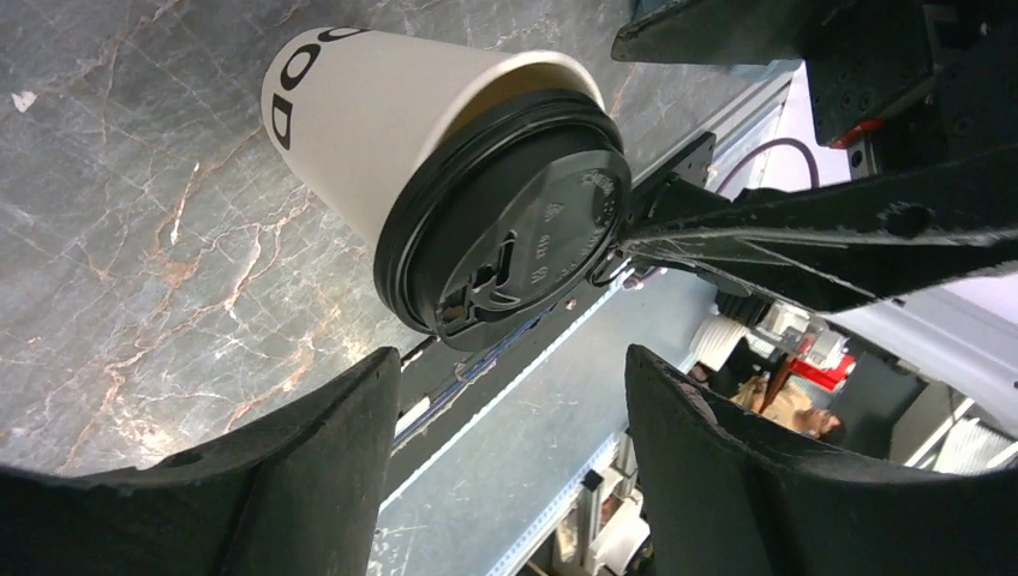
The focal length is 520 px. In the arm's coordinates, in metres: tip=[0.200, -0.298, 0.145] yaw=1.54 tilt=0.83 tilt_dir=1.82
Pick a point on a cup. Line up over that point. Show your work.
Cup: at (361, 133)
Spot straight below the gripper: (464, 322)
Offset right in the image ≈ -0.001 m
Offset up in the image ≈ 0.050 m
Image right, in the arm's axes = (cos(yaw), sin(yaw)) = (cos(1.54), sin(1.54)) = (0.031, 1.000)
Image up, in the arm's axes = (-sin(yaw), cos(yaw)) = (-1.000, 0.031)
Move = offset right × image right + offset up × image up = -0.001 × (0.031, 1.000) + 0.050 × (-1.000, 0.031) = (-0.050, 0.001) m
Goal = tip + move = (0.200, -0.298) + (-0.050, 0.001) = (0.150, -0.297) m
Length of the move = √((-0.050)² + 0.001²) = 0.050 m
Lined up before moving (within 0.02 m)? 0.050 ≥ 0.02, so no
